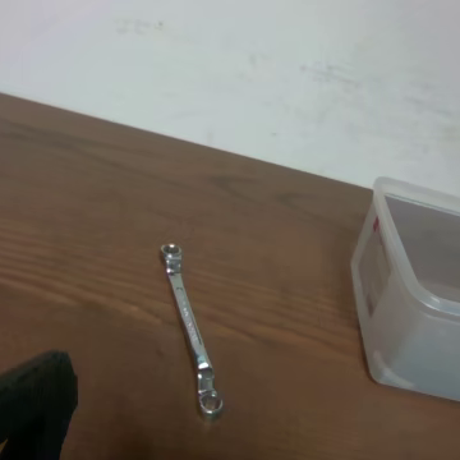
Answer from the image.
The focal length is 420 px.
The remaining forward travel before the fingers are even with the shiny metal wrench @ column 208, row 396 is 5 in.
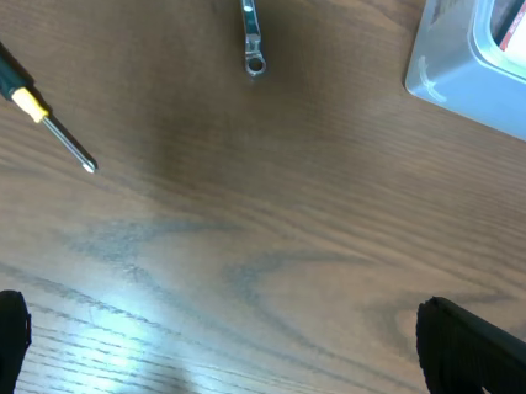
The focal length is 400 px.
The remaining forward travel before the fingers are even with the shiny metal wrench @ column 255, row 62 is 9 in.
